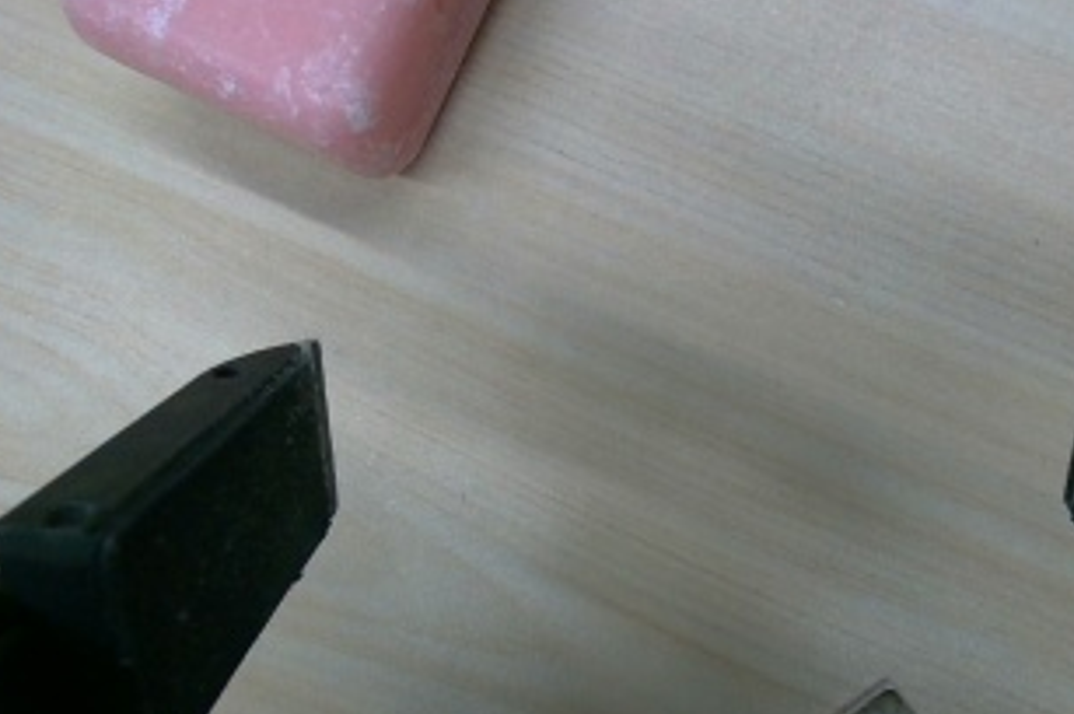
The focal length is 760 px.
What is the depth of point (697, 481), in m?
0.133
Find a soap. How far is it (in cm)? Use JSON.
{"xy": [295, 5], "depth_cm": 10.7}
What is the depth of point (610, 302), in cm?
13.4
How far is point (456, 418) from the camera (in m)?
0.135
